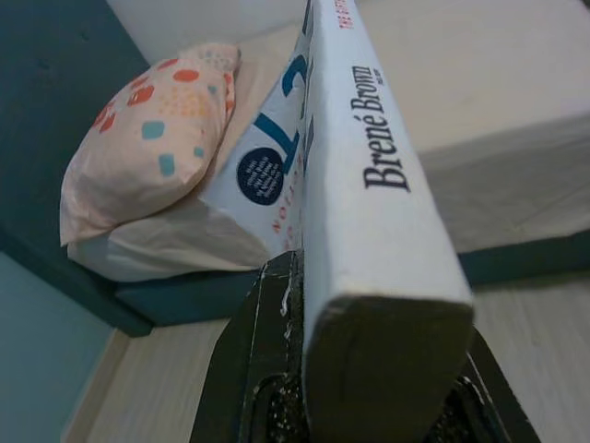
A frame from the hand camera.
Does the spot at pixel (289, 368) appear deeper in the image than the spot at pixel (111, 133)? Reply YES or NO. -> NO
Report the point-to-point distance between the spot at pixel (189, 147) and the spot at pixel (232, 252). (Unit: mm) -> approximately 241 mm
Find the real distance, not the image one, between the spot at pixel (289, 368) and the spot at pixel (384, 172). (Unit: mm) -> approximately 36 mm
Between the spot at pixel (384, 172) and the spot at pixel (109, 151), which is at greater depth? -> the spot at pixel (109, 151)
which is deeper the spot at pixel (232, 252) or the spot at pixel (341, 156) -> the spot at pixel (232, 252)
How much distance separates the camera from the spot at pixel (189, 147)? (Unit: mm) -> approximately 713 mm
